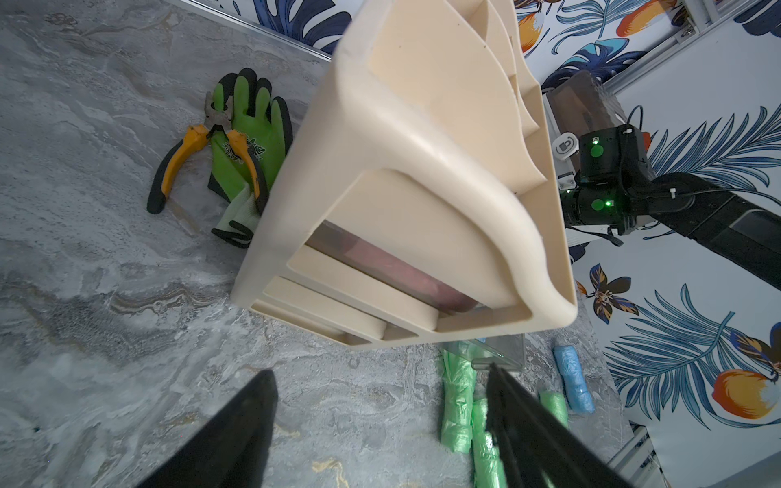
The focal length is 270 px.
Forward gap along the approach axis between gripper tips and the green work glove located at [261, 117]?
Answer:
Roughly 32.2 centimetres.
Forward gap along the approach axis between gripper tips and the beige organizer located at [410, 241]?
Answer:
Roughly 4.5 centimetres.
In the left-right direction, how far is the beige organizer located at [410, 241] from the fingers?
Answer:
1.2 centimetres to the right to line up with the beige organizer located at [410, 241].
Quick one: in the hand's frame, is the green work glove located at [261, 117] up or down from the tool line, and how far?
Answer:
The gripper's vertical error to the green work glove located at [261, 117], expressed in its own frame, is 5.0 centimetres up.
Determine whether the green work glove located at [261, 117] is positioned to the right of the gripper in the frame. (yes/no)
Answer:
no
